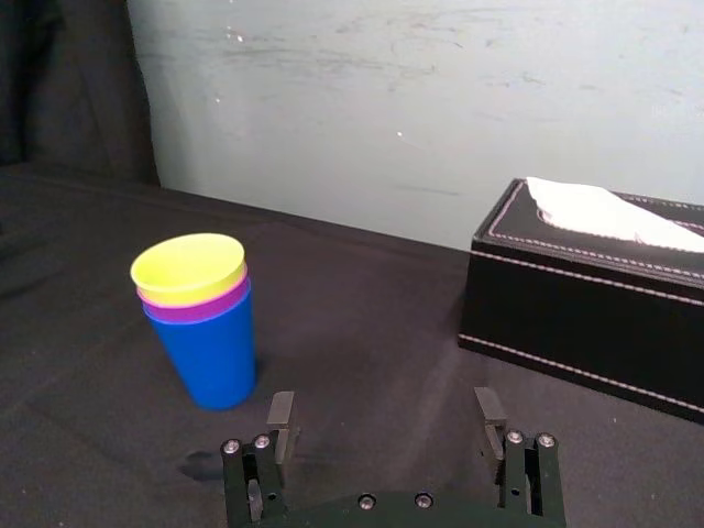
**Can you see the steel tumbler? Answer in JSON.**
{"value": false}

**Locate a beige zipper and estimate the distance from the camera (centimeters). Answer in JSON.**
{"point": null, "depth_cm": null}

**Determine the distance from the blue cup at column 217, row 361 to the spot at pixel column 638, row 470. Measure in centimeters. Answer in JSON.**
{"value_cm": 25.1}

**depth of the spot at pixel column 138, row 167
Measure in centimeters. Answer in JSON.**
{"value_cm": 85.0}

